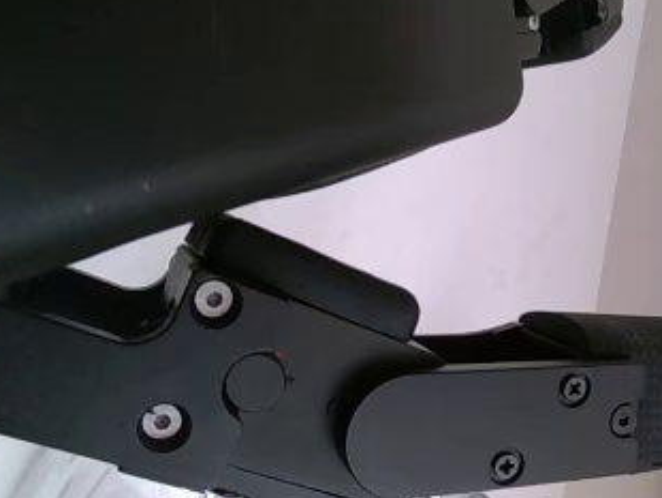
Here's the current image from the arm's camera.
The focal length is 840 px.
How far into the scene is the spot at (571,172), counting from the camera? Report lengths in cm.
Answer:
44.0 centimetres
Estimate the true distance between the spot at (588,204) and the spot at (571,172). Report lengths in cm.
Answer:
4.6 centimetres
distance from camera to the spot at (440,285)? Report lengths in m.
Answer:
0.337 metres
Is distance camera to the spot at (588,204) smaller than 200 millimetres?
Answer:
no
